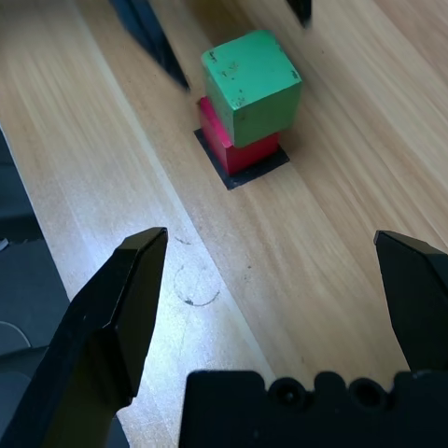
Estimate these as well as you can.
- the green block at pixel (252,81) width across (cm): 4.9
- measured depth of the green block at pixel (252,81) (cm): 19.0
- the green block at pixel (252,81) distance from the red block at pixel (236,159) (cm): 5.7
